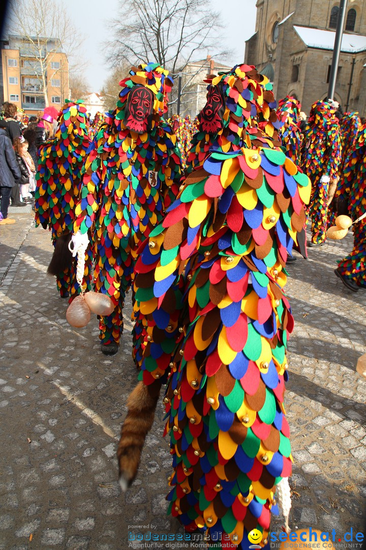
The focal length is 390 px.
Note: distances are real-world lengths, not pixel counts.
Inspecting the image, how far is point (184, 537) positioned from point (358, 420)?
154cm

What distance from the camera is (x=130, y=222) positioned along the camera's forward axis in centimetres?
299

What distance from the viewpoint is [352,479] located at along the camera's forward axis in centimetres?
228

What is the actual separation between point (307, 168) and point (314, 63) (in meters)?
29.0

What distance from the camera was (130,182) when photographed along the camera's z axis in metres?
2.92

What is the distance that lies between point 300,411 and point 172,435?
1649 millimetres

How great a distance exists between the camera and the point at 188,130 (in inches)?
548

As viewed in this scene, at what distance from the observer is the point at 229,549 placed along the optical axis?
1.35 metres

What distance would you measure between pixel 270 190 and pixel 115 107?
207cm

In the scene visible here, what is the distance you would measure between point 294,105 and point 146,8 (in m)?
25.7

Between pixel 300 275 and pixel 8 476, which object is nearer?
pixel 8 476

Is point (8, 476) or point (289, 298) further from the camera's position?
point (289, 298)

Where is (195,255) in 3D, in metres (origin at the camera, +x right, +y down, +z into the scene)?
(0.05, -0.07, 1.51)

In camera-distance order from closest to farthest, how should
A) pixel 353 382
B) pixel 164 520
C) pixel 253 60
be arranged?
pixel 164 520 → pixel 353 382 → pixel 253 60

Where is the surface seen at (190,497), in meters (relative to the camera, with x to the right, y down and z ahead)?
(0.03, 0.88, 1.57)

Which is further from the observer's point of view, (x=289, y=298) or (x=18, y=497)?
(x=289, y=298)

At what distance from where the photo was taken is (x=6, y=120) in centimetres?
852

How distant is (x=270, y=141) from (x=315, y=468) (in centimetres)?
194

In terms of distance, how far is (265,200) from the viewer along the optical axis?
135 centimetres

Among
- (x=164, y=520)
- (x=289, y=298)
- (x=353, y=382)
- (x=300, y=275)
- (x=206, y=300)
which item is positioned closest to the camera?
(x=206, y=300)

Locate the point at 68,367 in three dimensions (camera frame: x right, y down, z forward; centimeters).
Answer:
(-98, 79, 337)

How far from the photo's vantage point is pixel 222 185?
4.42 feet

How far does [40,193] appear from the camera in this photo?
14.1 feet
